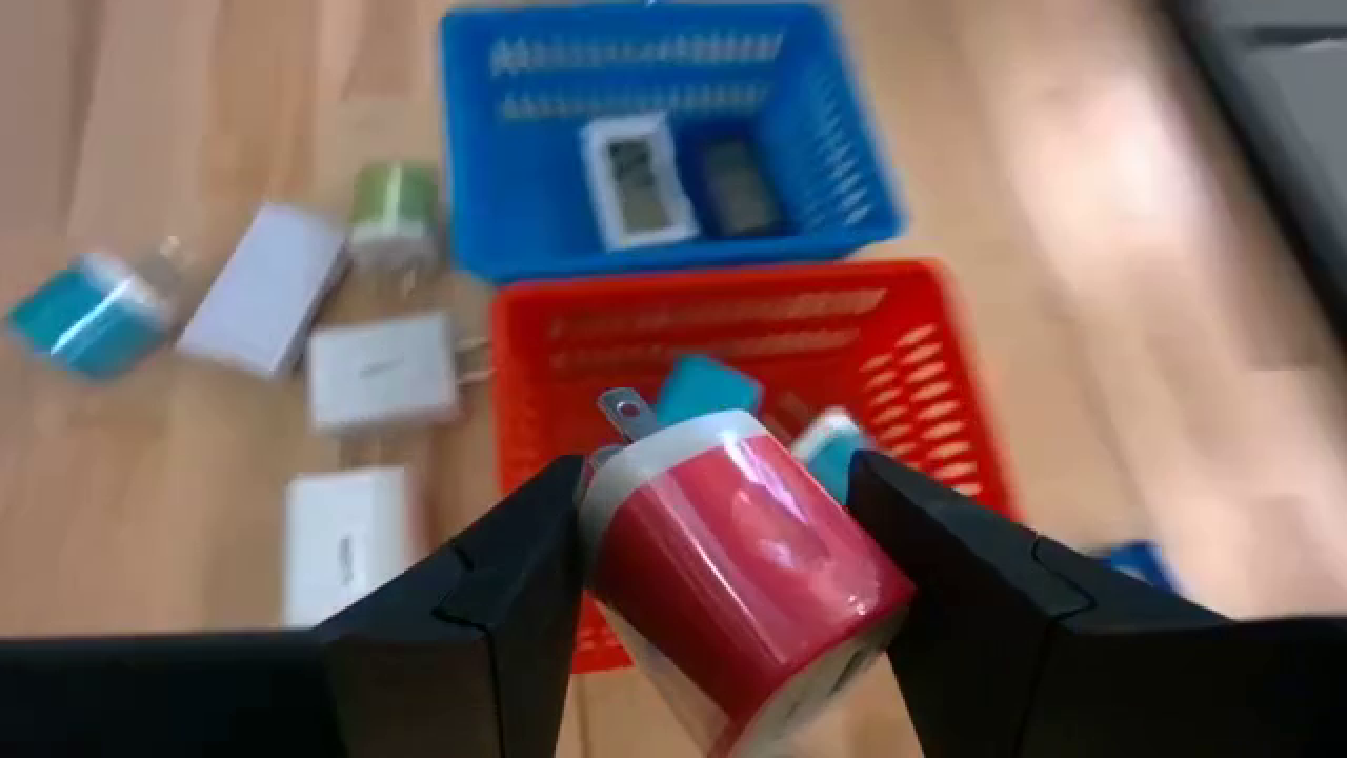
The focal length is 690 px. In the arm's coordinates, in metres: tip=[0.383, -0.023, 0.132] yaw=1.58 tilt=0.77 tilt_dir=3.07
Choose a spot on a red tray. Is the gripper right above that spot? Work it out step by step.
Red tray: at (834, 329)
Going straight down, the gripper lands at: (735, 489)
Offset right in the picture: about 0.060 m
Offset up in the picture: about 0.092 m
Picture right, in the arm's axes = (cos(yaw), sin(yaw)) = (cos(1.58), sin(1.58)) = (-0.009, 1.000)
Picture up, in the arm's axes = (-sin(yaw), cos(yaw)) = (-1.000, -0.009)
Move = offset right * picture right + offset up * picture up = 0.060 * (-0.009, 1.000) + 0.092 * (-1.000, -0.009) = (-0.093, 0.059) m
Target = tip + move = (0.383, -0.023) + (-0.093, 0.059) = (0.290, 0.036) m
Distance to move = sqrt((-0.093)^2 + 0.059^2) = 0.110 m
Lined up (within 0.02 m)? 0.110 >= 0.02, so no
